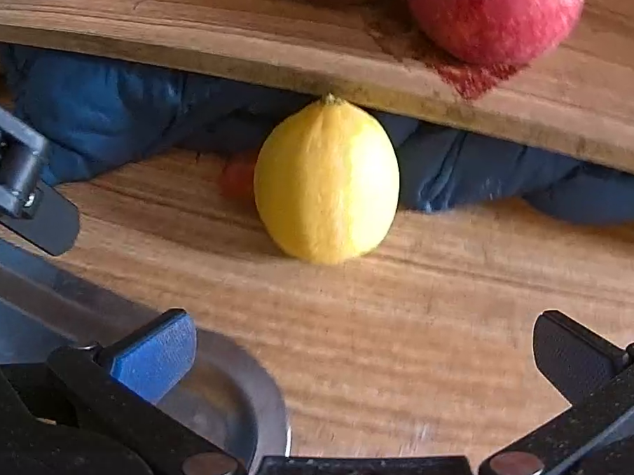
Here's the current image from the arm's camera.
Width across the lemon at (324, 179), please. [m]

0.056 m.

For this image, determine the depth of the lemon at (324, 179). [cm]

17.7 cm.

